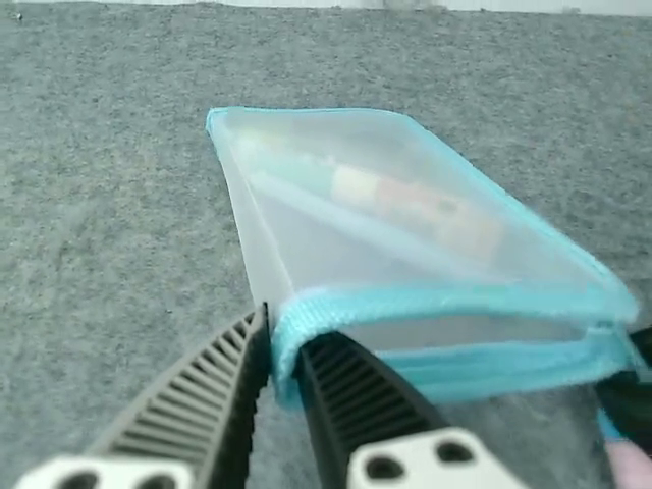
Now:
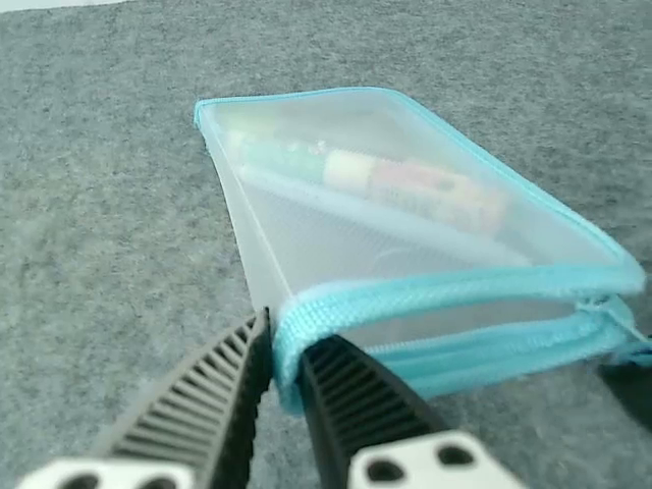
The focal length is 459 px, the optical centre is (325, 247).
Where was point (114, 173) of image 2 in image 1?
[157, 169]
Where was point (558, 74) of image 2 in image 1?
[599, 122]
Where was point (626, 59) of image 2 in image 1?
out of view
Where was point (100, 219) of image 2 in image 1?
[139, 212]
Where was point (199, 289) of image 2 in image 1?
[230, 293]
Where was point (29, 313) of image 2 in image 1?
[62, 296]
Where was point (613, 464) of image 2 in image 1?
out of view
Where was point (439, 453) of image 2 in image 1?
on the gripper
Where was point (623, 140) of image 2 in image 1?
out of view
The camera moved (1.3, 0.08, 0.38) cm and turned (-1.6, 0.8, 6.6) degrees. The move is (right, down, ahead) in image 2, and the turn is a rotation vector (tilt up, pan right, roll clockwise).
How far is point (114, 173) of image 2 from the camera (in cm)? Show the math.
Match in image 1: (157, 169)
Lens distortion: small
With the camera's turn undone = (157, 169) rotated by (1.6, -0.8, -6.6) degrees = (140, 176)
Parallax in x = 140 − 114 = 26 px
Pixels from centre = 140 − 325 = -185 px
Depth = (focal length × move right − pixels from centre × move ahead) / parallax = (459 × 1.3 − (-185) × 0.38) / 26 = (596.7 − (-70.3)) / 26 = 667 / 26 = 25.7 cm
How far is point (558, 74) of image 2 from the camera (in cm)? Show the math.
Match in image 1: (599, 122)
Lens distortion: small
With the camera's turn undone = (599, 122) rotated by (1.6, -0.8, -6.6) degrees = (576, 79)
Parallax in x = 576 − 558 = 18 px
Pixels from centre = 576 − 325 = 251 px
Depth = (focal length × move right − pixels from centre × move ahead) / parallax = (459 × 1.3 − 251 × 0.38) / 18 = (596.7 − 95.38) / 18 = 501.32 / 18 = 27.9 cm
